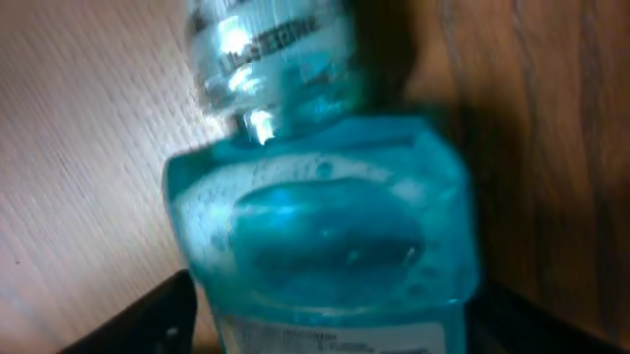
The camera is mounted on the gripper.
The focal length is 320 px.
### How far into the scene is the spot at pixel <269, 93>, counting from the camera?
roughly 74 mm

### what depth is the spot at pixel <363, 70> at
roughly 81 mm

### Could you check if the spot at pixel <192, 168> is closer to the camera than 100 mm?
yes

